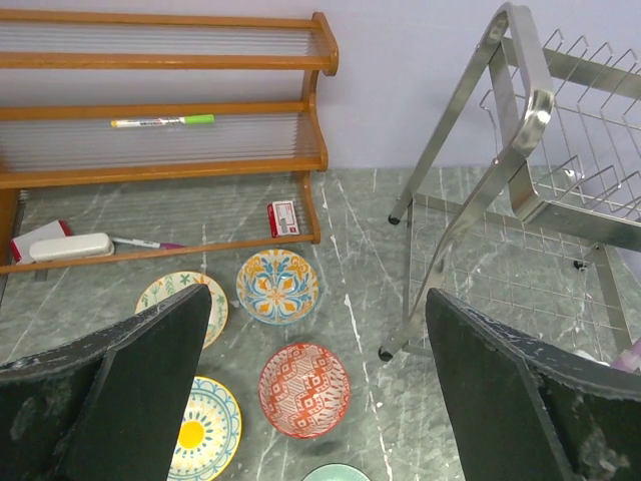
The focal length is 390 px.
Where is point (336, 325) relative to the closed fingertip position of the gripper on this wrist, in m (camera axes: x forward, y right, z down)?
(0.467, 0.025, 0.110)

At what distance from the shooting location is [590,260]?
2.547ft

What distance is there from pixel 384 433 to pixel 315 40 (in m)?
0.545

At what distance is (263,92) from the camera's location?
613 mm

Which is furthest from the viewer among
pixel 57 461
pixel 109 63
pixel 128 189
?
pixel 128 189

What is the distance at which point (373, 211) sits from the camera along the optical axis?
75.1 cm

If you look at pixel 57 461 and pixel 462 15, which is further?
pixel 462 15

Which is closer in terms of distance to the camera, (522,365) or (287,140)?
(522,365)

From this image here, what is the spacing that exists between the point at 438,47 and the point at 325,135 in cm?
23.4

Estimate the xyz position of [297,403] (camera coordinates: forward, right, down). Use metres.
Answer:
(0.535, -0.029, 0.219)

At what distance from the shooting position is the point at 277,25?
0.517 m

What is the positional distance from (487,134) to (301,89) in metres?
0.411

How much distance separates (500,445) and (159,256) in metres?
0.614

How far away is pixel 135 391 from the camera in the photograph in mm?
92

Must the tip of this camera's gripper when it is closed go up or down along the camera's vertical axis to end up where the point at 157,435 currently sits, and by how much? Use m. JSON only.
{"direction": "down", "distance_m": 0.033}

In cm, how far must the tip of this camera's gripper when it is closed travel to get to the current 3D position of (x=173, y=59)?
41.0

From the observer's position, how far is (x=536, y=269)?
746 millimetres

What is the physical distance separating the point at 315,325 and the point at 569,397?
561mm

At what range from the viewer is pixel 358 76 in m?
0.625

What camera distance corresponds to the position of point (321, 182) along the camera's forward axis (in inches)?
30.18

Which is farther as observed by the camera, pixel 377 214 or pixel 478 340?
pixel 377 214

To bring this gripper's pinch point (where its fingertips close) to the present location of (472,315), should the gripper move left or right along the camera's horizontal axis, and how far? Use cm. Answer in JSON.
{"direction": "right", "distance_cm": 4.1}

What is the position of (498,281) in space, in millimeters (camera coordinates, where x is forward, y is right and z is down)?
(716, 328, 70)

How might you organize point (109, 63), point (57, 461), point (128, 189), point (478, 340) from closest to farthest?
point (57, 461)
point (478, 340)
point (109, 63)
point (128, 189)

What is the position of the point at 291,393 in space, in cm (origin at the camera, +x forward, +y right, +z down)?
(54.1, -3.8, 20.8)

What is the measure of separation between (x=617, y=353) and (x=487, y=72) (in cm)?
53.6

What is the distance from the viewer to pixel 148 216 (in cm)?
65.9
